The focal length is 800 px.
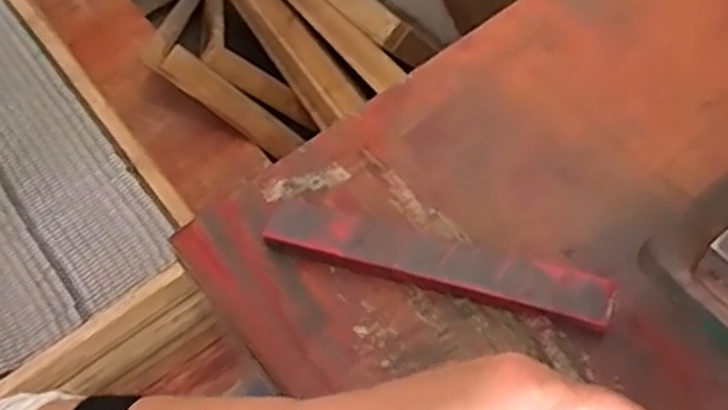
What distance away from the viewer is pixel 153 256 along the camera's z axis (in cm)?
52.2

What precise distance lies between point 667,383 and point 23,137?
1.511 ft

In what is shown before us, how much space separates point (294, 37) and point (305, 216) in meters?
0.419

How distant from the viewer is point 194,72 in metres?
0.632

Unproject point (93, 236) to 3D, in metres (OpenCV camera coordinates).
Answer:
(-0.181, 0.021, 0.538)

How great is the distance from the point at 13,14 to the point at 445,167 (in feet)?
1.421

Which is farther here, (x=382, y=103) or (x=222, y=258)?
(x=382, y=103)

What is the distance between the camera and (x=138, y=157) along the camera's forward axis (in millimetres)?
568

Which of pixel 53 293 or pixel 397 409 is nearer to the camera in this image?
pixel 397 409

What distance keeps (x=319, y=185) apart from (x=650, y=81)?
6.87 inches

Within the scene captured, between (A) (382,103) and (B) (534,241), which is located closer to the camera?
(B) (534,241)

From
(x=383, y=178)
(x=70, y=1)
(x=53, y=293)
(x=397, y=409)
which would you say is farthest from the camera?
(x=70, y=1)

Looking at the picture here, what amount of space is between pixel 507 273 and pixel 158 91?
0.454 metres

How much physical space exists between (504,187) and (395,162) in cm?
5.4

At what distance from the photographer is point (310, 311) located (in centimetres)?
34.4

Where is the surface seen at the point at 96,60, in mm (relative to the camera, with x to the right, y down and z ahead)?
(-242, -130, 727)

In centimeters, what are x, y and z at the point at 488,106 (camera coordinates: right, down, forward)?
(6.2, -4.9, 39.5)

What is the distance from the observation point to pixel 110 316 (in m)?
0.503

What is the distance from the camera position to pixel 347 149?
1.267 feet

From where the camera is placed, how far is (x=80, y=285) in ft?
1.700

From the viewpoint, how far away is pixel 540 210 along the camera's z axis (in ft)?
1.194

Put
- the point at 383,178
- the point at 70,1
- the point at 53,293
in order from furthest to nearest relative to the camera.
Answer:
the point at 70,1, the point at 53,293, the point at 383,178

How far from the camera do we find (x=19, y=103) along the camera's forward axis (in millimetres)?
591
